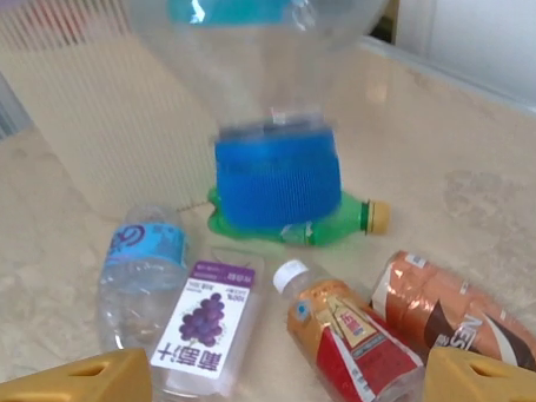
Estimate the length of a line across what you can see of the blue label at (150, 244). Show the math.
Actual size: about 6.2 cm
Opposite edges: (111, 244), (184, 245)
Apparent size = sqrt((184 - 111)^2 + (245 - 244)^2) = 73 px
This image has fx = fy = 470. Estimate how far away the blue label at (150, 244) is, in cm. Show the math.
Depth = focal length * actual size / apparent size = 470 * 6.2 / 73 = 39.9 cm
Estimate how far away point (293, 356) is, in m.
0.365
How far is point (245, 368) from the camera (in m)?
0.361
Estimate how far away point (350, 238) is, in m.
0.440
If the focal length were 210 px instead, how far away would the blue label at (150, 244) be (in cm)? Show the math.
Depth = focal length * actual size / apparent size = 210 * 6.2 / 73 = 17.8 cm
